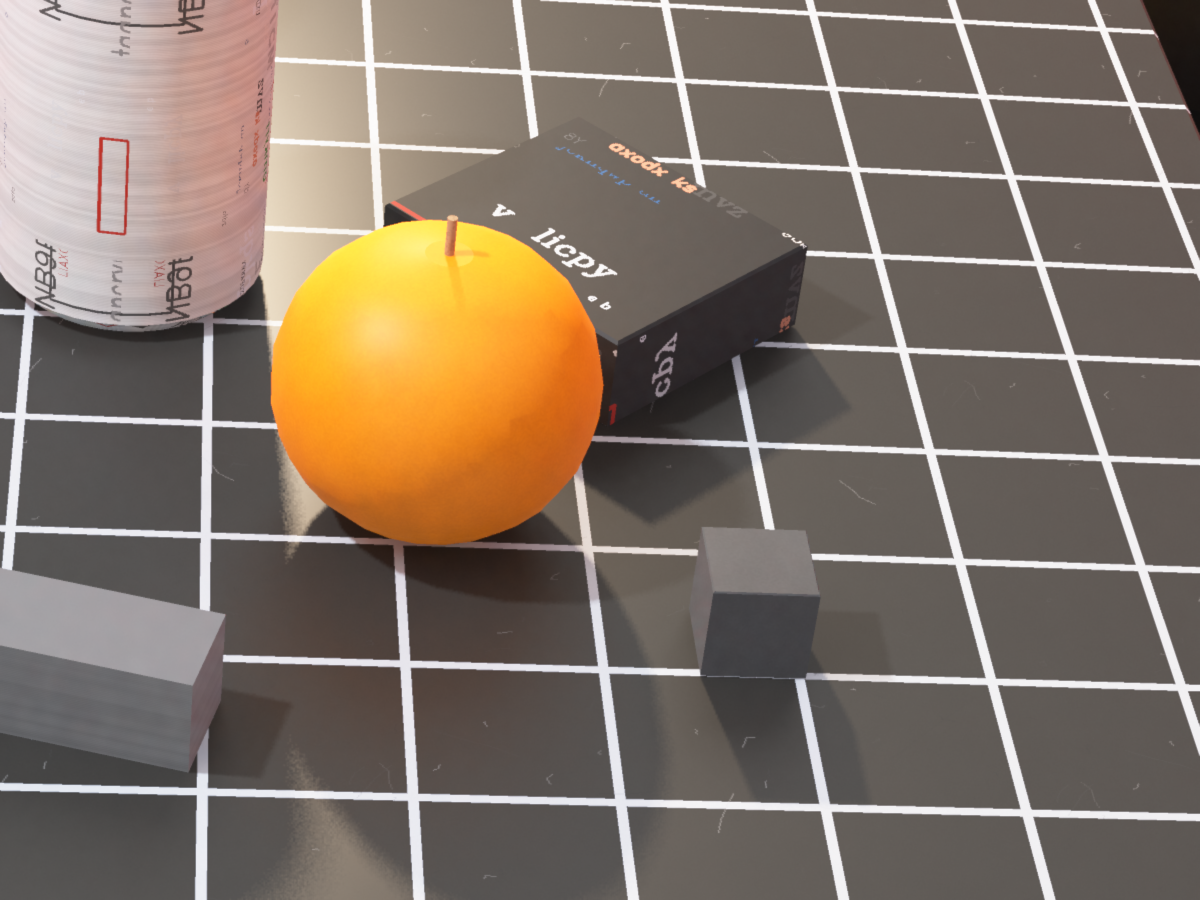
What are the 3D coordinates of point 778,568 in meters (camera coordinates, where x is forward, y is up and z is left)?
(0.849, -0.029, -0.043)

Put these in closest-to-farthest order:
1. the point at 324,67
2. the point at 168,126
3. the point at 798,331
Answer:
the point at 168,126, the point at 798,331, the point at 324,67

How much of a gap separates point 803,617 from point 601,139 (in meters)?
0.208

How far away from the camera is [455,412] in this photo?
32.96 inches

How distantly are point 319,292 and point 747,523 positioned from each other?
131mm

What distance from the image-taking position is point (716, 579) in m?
0.843

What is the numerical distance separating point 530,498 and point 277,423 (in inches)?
2.61

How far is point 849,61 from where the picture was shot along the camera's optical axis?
1.112 metres

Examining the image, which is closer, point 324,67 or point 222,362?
point 222,362

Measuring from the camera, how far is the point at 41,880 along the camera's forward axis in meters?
0.772

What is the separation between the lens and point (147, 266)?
929 millimetres

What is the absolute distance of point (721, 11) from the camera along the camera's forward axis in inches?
44.47

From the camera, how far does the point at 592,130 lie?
1005 mm

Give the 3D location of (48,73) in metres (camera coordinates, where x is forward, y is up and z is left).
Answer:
(0.901, 0.096, 0.141)

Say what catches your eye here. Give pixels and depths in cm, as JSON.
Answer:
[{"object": "block", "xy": [754, 602], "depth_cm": 84.2}]

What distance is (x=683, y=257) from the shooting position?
0.956 meters

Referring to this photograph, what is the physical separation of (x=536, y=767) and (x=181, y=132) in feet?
0.661

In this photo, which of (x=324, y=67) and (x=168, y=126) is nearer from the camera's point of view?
(x=168, y=126)
